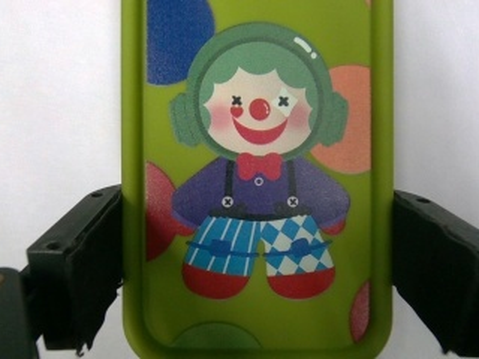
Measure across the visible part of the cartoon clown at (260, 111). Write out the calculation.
Real size: about 6.1 cm
Edges: (260, 23), (260, 264)
Apparent size = 264 - 23 = 241 px
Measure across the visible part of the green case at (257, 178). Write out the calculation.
Real size: about 6.9 cm
Edges: (123, 178), (391, 178)
Apparent size = 391 - 123 = 268 px
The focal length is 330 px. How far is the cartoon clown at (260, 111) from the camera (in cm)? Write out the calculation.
Distance = focal length * real size / apparent size = 330 * 6.1 / 241 = 8.4 cm
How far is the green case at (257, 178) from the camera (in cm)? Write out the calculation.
Distance = focal length * real size / apparent size = 330 * 6.9 / 268 = 8.5 cm
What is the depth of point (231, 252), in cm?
8.3
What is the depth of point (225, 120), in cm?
8.3
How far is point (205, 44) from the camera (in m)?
0.082
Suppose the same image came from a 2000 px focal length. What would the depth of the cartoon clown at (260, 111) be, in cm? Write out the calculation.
Distance = focal length * real size / apparent size = 2000 * 6.1 / 241 = 50.6 cm
